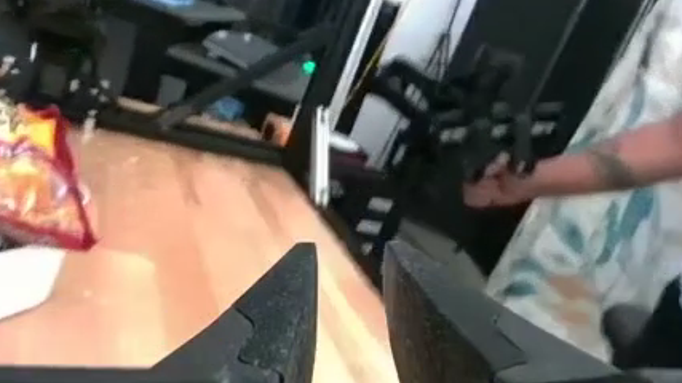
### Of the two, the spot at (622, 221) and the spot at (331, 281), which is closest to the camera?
The spot at (331, 281)

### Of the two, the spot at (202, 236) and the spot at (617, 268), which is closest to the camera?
The spot at (202, 236)

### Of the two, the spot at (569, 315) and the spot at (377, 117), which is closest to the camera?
The spot at (569, 315)

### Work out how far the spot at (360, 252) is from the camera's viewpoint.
2.1 feet

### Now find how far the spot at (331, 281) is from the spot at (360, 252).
0.3 feet

